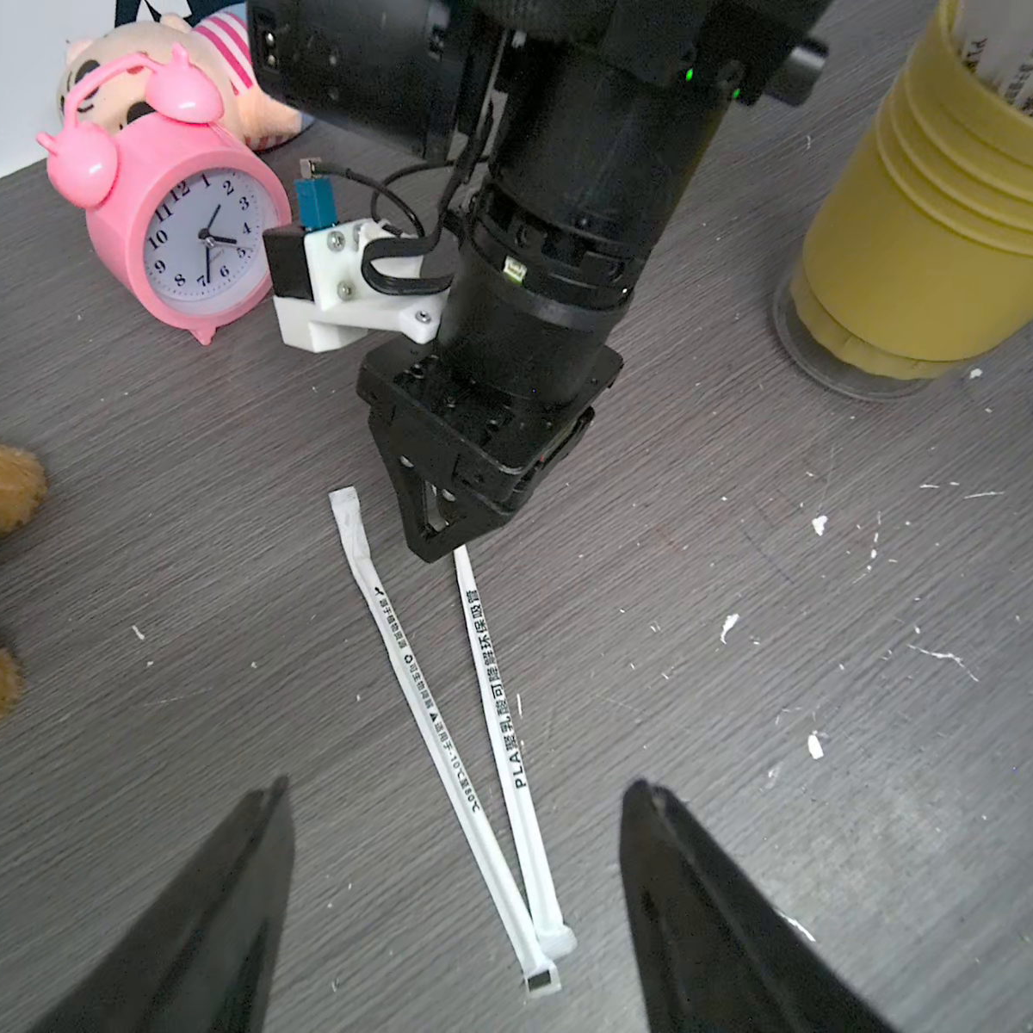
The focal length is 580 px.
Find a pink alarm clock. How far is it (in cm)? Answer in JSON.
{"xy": [181, 199], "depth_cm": 30.6}
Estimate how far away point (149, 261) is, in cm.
31.4
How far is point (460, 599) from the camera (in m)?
0.30
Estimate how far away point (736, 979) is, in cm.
5.9
